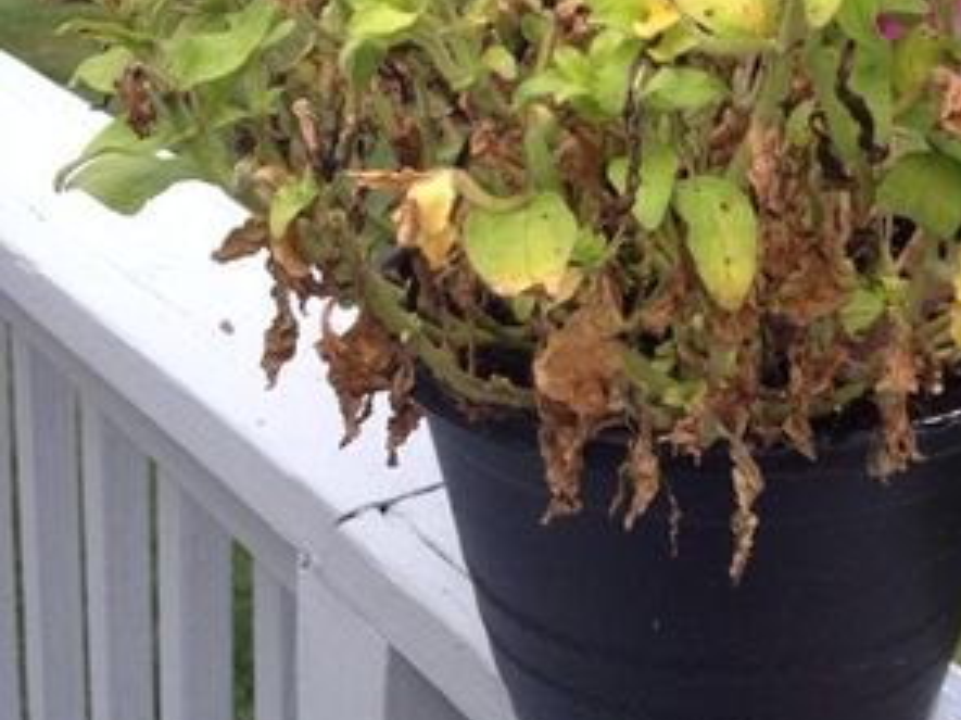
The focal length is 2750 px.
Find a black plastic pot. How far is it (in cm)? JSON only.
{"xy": [715, 640], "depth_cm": 105.9}
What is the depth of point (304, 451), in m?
1.31
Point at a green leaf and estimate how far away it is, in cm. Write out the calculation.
Pixel: (125, 171)
Endpoints: (60, 171), (197, 171)
Size in the image = 197 - 60 = 137 px
Actual size ≈ 5.3 cm
Distance = focal length × actual size / size in the image = 2750 × 5.3 / 137 = 106.4 cm
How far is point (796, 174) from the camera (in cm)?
101.3
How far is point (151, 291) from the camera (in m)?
1.44
